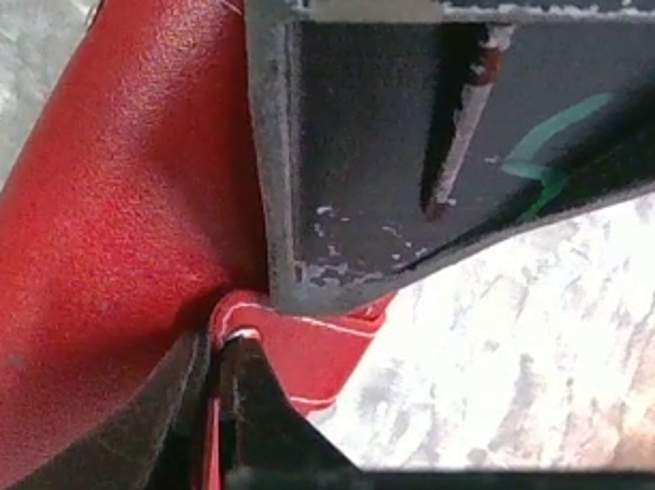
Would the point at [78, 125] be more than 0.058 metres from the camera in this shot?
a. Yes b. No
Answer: a. Yes
